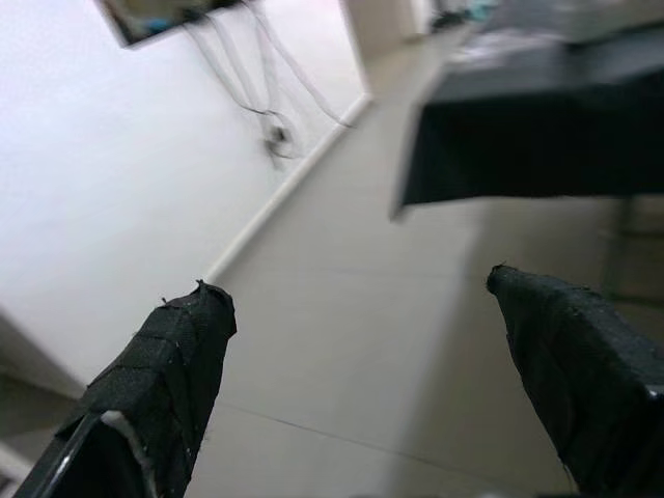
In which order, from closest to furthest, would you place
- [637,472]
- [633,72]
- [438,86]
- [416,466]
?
[637,472], [633,72], [438,86], [416,466]

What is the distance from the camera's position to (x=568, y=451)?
7.5 centimetres

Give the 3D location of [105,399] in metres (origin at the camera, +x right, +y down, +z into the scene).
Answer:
(-0.033, 0.022, 0.061)

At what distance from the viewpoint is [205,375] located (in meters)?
0.08

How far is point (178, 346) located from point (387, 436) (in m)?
0.91

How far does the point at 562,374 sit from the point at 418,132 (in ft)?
1.32

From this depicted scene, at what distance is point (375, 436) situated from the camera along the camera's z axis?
89.5cm

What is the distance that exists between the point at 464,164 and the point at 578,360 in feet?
1.28

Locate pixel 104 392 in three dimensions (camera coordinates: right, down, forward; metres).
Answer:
(-0.034, 0.022, 0.062)

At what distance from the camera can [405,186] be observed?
46.2 centimetres

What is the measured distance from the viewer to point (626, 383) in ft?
0.20

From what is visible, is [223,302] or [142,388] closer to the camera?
[142,388]

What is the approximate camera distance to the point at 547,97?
1.245ft

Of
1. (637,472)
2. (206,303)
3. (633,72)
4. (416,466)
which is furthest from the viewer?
(416,466)

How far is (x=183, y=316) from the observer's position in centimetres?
8.0

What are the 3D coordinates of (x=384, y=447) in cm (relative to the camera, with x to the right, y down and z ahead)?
(10.5, 41.9, 87.1)

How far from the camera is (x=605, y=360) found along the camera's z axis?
0.07 m

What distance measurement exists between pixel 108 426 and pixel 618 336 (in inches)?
3.07

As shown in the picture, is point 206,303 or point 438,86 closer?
point 206,303

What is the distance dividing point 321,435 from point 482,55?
80.9cm

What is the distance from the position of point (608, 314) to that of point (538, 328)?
1.4 centimetres

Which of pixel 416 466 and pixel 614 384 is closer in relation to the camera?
pixel 614 384

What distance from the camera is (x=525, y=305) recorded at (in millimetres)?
88
